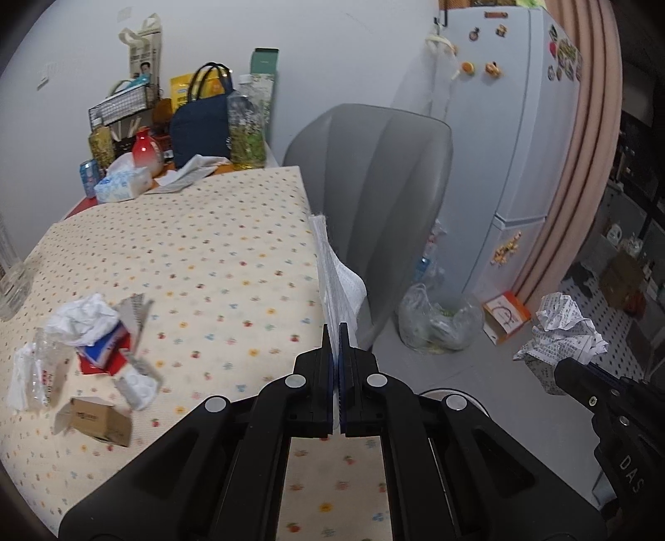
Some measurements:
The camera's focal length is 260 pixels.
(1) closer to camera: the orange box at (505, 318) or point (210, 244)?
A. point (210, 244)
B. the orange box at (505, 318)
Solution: A.
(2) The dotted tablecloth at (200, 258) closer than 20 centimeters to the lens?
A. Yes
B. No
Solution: B.
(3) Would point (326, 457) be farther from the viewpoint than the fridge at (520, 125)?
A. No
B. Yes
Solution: A.
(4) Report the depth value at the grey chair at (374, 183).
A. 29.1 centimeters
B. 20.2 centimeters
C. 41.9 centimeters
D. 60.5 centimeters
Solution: D.
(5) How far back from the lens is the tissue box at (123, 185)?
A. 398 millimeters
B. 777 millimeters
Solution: A.
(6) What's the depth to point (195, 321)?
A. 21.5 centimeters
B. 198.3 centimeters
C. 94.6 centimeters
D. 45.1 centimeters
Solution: A.
